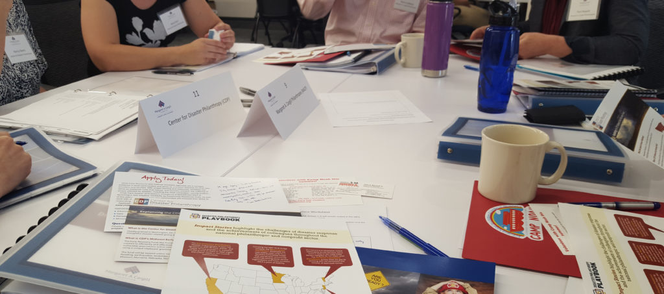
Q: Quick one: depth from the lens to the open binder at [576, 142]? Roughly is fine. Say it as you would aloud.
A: Eight hundred fifteen millimetres
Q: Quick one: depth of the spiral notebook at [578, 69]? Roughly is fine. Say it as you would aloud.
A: One thousand two hundred sixty-one millimetres
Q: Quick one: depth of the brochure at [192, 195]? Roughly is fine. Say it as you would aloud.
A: Six hundred ninety-one millimetres
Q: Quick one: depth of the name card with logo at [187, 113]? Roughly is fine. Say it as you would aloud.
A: Eight hundred ninety-three millimetres
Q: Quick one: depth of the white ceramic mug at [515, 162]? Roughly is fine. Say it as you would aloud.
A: Six hundred ninety millimetres
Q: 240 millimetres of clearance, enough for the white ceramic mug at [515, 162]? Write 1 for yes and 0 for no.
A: 1
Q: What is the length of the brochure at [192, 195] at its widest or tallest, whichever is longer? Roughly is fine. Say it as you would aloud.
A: Two hundred fifteen millimetres
